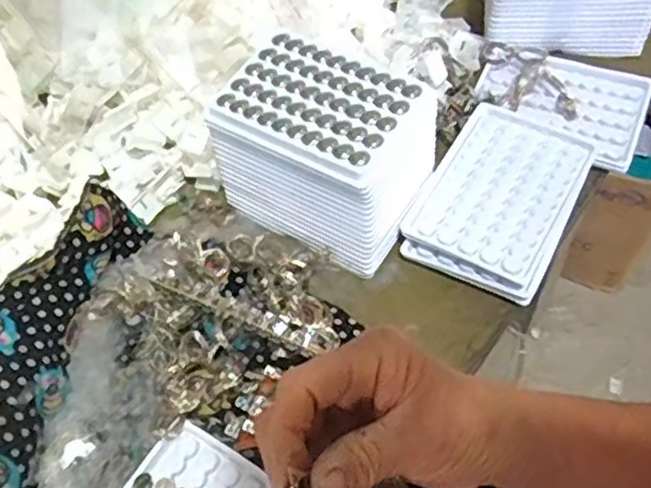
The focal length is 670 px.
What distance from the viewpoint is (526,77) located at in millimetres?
545

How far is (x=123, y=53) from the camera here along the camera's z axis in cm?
53.8

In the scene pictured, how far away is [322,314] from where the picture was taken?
454mm

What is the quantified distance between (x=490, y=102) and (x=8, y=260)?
0.380 m

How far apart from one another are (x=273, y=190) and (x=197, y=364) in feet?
0.418

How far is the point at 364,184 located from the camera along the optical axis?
0.405 meters

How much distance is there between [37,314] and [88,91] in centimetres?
20.7

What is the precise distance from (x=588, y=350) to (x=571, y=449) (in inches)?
34.79

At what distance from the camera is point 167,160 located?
520 mm

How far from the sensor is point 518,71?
1.782ft

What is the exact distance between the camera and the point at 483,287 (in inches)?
17.86

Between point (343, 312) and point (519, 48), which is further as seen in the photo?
point (519, 48)

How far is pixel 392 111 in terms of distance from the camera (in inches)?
16.80

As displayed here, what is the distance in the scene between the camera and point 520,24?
547 millimetres

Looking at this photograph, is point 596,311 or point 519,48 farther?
point 596,311

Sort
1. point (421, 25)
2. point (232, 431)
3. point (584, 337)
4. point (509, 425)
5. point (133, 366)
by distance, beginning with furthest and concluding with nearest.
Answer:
point (584, 337) > point (421, 25) > point (133, 366) > point (232, 431) > point (509, 425)

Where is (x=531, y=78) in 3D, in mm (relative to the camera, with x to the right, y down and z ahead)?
(166, -134, 540)

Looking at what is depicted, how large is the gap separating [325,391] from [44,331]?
0.766ft

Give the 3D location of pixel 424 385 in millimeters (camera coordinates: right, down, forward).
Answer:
(43, 61, 289)

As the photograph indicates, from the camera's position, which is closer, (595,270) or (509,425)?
(509,425)

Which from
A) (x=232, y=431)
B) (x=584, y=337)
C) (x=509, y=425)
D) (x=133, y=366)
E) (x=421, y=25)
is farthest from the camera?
(x=584, y=337)

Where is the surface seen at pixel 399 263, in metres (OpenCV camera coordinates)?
(0.052, 0.014, 0.477)

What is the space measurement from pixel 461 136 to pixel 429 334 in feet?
0.524
